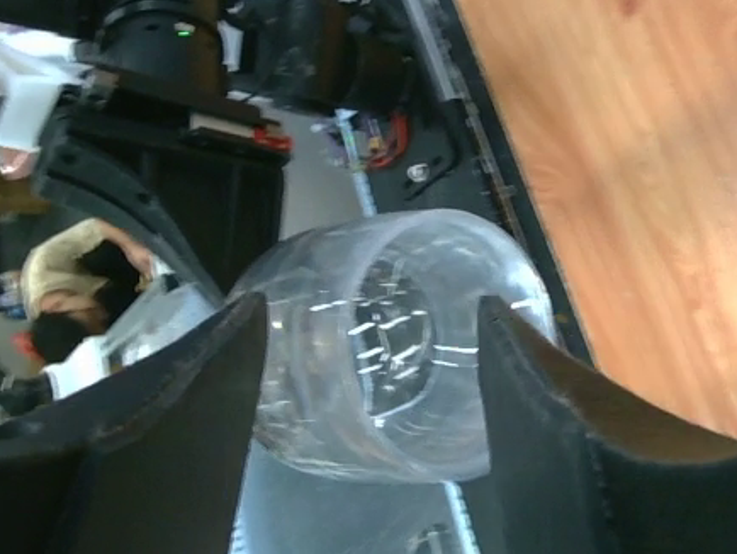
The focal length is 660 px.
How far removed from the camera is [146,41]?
293mm

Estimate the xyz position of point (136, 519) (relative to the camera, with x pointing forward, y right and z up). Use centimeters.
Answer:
(7.4, -2.5, -2.6)

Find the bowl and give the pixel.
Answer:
(388,347)

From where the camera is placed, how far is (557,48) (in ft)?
1.41

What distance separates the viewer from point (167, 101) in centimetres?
26.9

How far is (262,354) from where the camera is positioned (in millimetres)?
137

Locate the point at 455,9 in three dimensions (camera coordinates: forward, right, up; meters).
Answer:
(0.509, 0.070, 0.213)

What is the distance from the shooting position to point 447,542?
1.691ft

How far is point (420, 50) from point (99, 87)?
32.6 centimetres

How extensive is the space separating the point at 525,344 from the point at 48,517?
7.3 centimetres

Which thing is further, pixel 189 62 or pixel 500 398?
pixel 189 62

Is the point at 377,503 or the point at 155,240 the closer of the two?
the point at 155,240

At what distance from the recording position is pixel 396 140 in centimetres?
54.3

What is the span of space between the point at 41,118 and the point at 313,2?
0.23m

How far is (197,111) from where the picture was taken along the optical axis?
0.28m

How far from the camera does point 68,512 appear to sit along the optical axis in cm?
5.9

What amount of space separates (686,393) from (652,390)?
21mm

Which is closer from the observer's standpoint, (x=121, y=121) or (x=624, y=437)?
(x=624, y=437)
